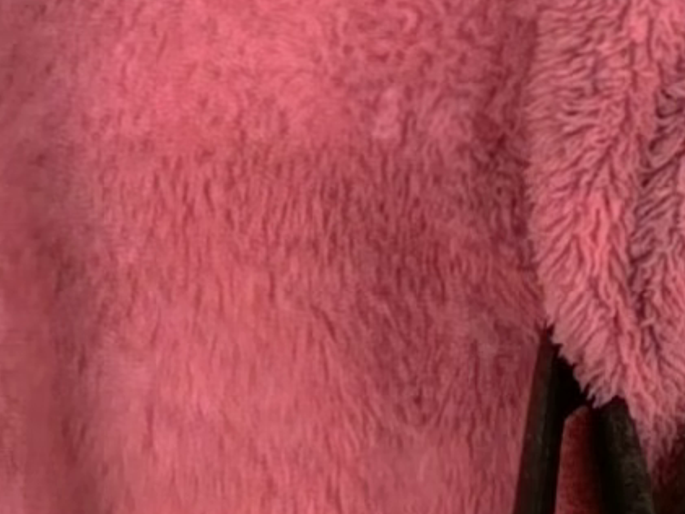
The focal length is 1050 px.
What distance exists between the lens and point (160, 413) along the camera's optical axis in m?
0.13

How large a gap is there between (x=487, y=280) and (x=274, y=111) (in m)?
0.03

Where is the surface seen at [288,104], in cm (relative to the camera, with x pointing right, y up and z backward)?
(-0.5, 1.7, -12.5)

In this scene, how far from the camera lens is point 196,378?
0.13m

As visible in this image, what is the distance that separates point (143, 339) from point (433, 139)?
0.138ft

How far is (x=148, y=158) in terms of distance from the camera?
0.425 ft

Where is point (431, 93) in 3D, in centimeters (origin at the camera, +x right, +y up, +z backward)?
(1.1, 1.8, -12.2)

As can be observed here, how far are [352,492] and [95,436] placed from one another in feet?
0.10

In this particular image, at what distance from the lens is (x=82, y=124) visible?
0.427 feet

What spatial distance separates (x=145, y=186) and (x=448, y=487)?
5.0 cm

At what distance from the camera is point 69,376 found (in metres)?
0.13

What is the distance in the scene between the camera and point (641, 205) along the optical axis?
0.11m

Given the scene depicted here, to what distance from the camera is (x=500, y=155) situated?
122 millimetres

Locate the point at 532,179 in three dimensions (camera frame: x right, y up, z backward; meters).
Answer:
(0.021, 0.009, -0.116)

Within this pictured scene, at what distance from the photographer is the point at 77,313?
0.438 ft

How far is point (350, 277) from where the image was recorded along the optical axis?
0.13m

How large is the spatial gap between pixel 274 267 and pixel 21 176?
29mm
